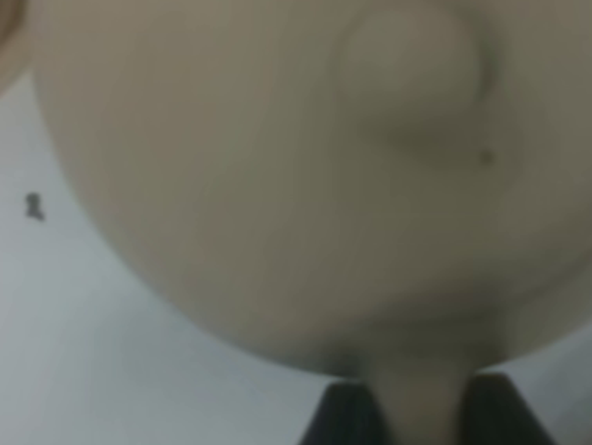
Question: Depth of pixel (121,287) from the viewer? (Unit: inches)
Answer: Approximately 8.6 in.

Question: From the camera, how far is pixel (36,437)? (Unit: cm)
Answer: Approximately 21.9 cm.

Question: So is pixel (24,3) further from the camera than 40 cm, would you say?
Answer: No.

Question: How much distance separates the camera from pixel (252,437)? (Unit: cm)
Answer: Approximately 22.8 cm.

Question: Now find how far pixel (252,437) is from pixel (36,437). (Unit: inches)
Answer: Approximately 1.9 in.

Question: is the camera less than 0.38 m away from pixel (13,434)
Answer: Yes.

